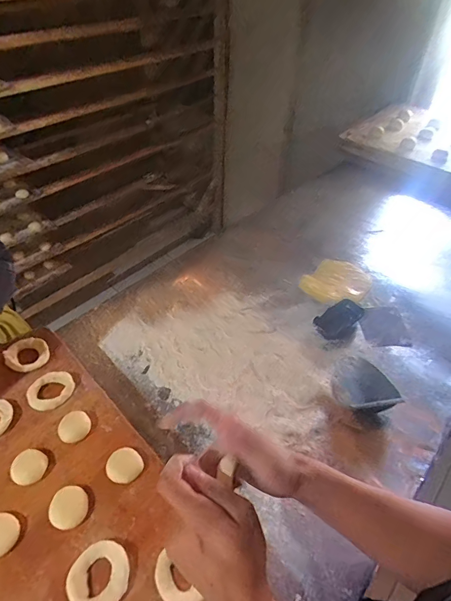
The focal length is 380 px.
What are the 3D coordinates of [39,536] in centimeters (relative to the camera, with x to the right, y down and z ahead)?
(-21.9, 27.7, 44.9)

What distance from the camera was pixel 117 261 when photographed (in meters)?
2.160

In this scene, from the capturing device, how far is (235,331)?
0.747 meters

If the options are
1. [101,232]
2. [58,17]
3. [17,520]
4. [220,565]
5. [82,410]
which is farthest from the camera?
[101,232]

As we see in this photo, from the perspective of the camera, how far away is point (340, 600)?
45.7 cm

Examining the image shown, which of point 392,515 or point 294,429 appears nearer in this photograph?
point 392,515

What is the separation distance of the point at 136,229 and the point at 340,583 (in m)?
2.028

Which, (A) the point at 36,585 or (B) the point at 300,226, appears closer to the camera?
(A) the point at 36,585

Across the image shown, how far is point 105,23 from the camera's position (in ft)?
4.274

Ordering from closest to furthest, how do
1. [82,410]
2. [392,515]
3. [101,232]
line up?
[392,515] < [82,410] < [101,232]

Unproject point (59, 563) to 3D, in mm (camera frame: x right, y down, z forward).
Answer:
(-188, 297, 433)

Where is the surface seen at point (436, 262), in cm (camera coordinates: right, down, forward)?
(52.2, -9.3, 94.5)

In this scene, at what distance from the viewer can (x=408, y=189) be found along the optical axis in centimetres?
129.0

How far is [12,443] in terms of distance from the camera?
1.722 ft

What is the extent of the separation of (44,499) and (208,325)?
1.287 feet

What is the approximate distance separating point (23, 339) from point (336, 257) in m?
0.725

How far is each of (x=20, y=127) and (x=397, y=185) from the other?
1.302 metres

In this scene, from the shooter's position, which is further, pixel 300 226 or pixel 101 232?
pixel 101 232

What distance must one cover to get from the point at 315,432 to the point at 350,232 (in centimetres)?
57.1

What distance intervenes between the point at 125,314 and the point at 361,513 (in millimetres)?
546

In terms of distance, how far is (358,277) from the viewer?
2.859 ft

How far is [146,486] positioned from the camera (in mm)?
491

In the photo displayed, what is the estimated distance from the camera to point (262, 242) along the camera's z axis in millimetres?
967
